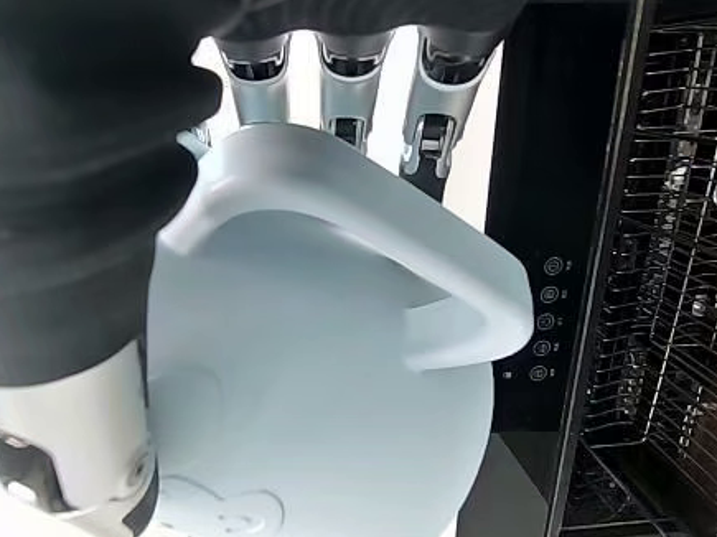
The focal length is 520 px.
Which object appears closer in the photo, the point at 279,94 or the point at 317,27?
the point at 317,27

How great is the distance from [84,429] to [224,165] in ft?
0.163

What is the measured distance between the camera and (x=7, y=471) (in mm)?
71

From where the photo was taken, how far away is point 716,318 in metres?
0.490

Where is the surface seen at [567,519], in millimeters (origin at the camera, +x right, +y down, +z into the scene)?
(197, 240, 537)

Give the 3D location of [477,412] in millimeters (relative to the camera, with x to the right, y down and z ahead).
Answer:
(30, 37, 139)

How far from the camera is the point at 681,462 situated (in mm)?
535

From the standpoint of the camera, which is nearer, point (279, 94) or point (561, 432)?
point (279, 94)

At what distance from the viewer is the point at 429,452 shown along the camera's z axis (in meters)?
0.133

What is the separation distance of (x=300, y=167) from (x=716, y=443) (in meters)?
0.584

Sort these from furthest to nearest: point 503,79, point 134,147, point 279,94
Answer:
point 503,79 > point 279,94 > point 134,147

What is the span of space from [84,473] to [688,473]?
0.603 m

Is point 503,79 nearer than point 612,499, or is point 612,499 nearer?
point 503,79

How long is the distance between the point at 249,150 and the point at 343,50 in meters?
0.046

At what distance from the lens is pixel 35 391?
0.061 m

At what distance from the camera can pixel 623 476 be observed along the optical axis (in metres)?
0.533

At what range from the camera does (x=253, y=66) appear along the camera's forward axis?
0.449 feet

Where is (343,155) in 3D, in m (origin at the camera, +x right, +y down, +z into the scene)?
(-0.003, -0.020, 0.092)

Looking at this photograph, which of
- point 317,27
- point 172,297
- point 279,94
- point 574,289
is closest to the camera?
point 317,27

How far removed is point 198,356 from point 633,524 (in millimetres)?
587

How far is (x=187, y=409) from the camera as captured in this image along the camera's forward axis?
0.111 meters

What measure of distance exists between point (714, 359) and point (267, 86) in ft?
1.673

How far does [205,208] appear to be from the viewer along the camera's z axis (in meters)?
0.098
